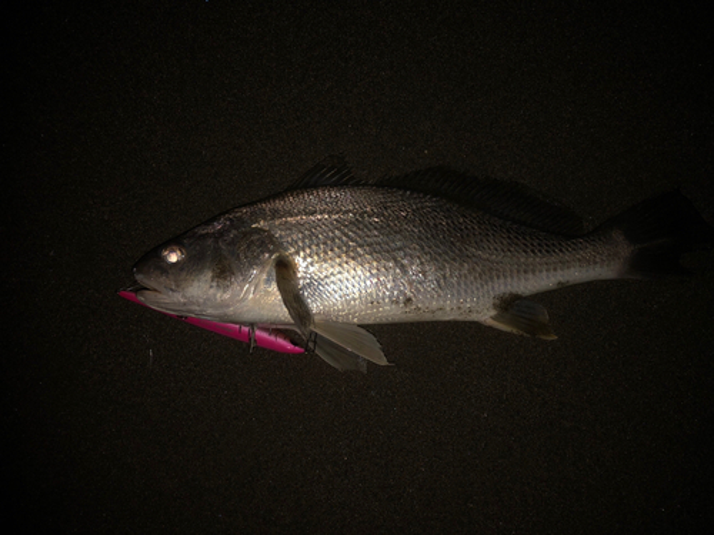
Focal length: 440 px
Question: distance camera the pink fishing lure
Tell me briefly.
Answer: It's about 352 mm away.

Question: At what distance from the camera does the surface at (96, 358) appear? Tell me briefly.
Answer: Looks like 374 mm.

Question: how far away is the pink fishing lure at (233, 330) from the surface at (526, 217)
Tell me briefly.
Answer: I'd say 244 mm.

Question: the depth at the surface at (287, 130)? Tell me briefly.
Answer: It's about 377 mm away.

Question: Find the distance between the surface at (634, 233) and the camera. Tell me briefly.
Answer: Approximately 330 mm.

Question: Give the depth of the surface at (526, 217) relative to the camera. Tell me briefly.
Answer: Maybe 335 mm.

Question: Please compute the straight-line distance between the surface at (634, 233) and the surface at (287, 130). Tell me briefly.
Answer: Roughly 286 mm in a straight line.

